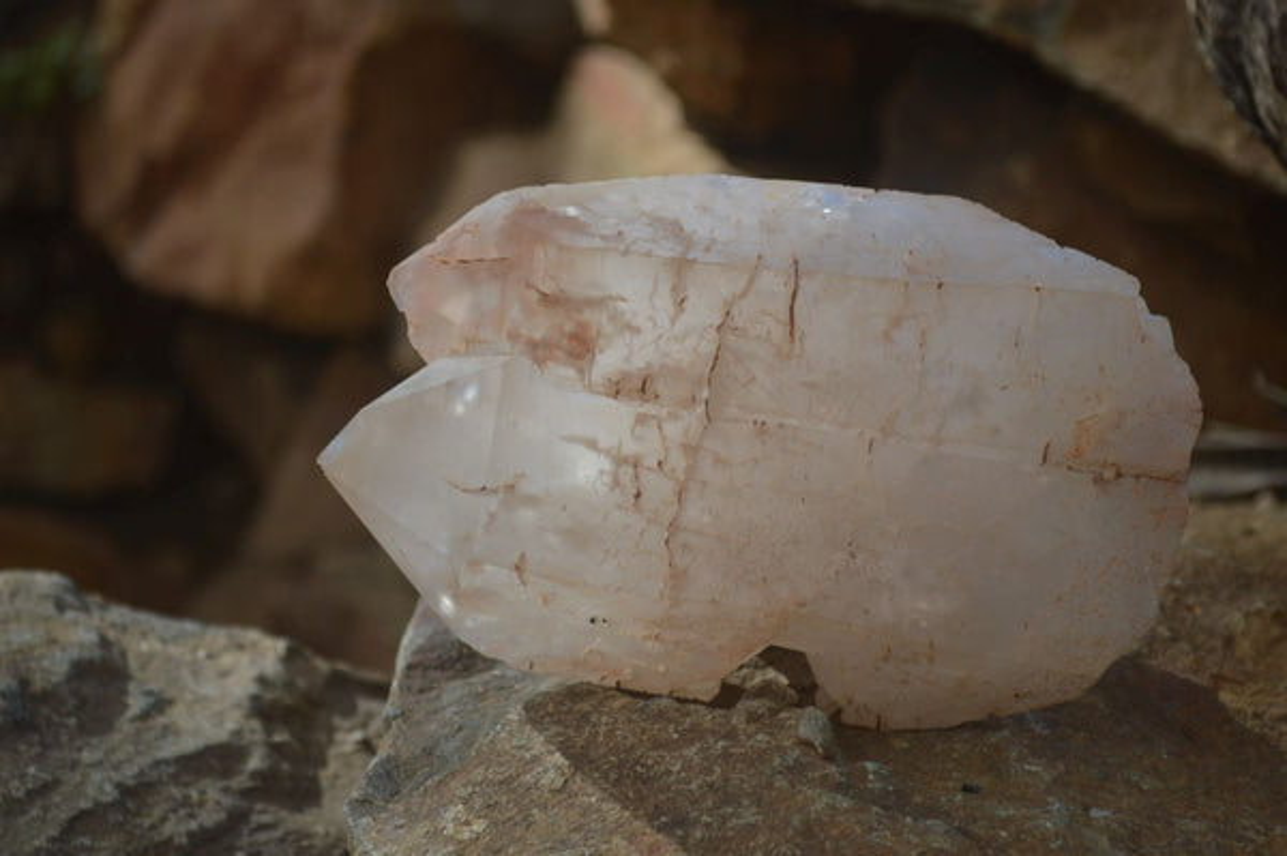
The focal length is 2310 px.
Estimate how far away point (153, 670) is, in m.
0.382
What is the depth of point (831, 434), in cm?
33.8
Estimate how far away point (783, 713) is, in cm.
34.7
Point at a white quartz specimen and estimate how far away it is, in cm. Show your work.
Location: (779, 447)
Edges: (367, 408), (1178, 485)
Apparent size = sqrt((1178 - 367)^2 + (485 - 408)^2) = 815 px
Actual size ≈ 12.0 cm
Depth = focal length * actual size / apparent size = 2310 * 12.0 / 815 = 34.0 cm
